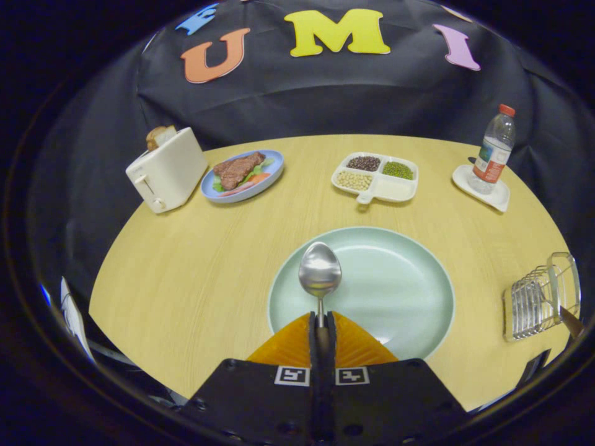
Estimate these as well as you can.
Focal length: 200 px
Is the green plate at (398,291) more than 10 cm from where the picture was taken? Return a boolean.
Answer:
true
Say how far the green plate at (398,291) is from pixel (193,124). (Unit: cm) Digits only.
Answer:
97.2
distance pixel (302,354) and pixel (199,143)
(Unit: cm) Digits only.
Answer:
96.2
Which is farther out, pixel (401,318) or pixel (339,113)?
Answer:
pixel (339,113)
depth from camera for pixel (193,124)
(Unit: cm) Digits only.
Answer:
68.7
